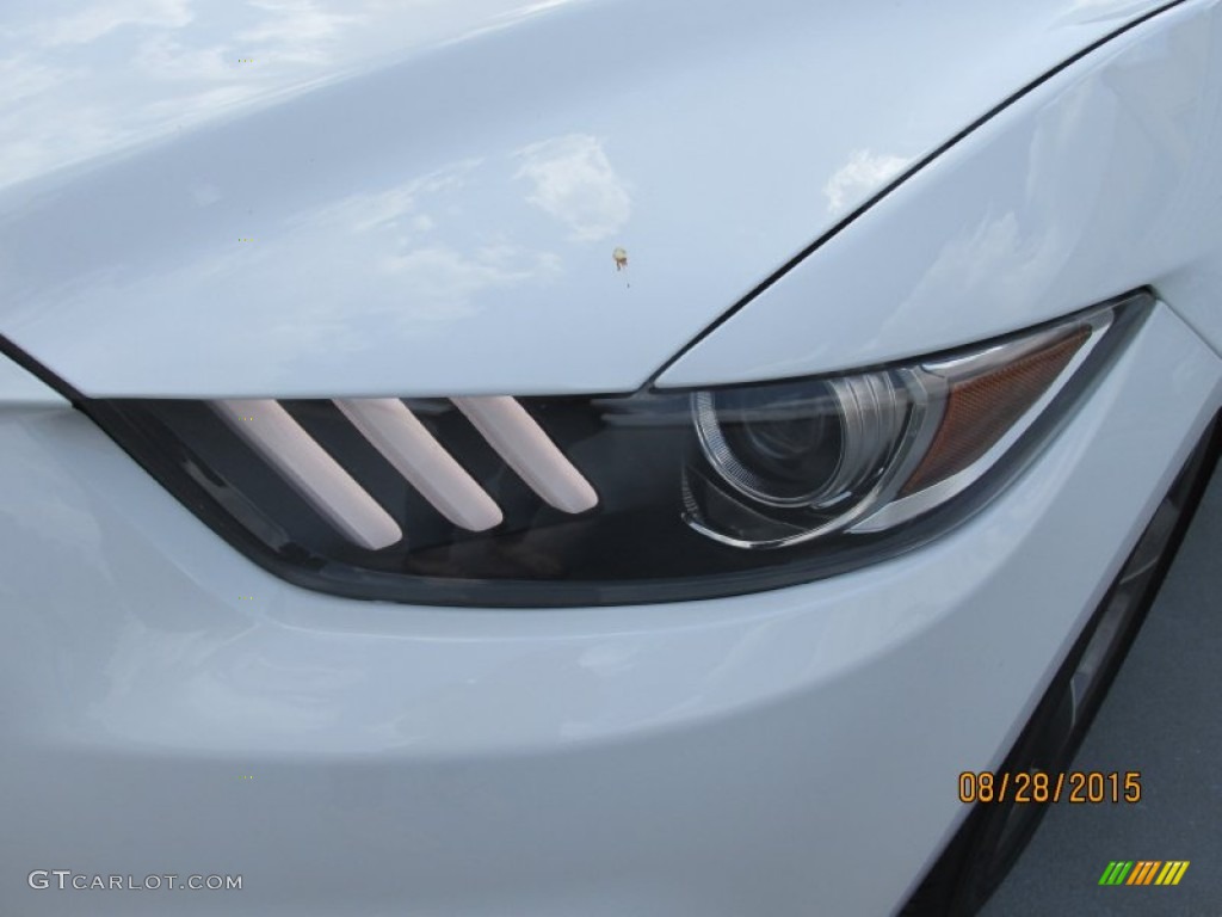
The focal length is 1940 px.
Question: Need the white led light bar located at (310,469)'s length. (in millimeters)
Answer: 113 mm.

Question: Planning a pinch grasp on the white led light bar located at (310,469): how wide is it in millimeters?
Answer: 22 mm.

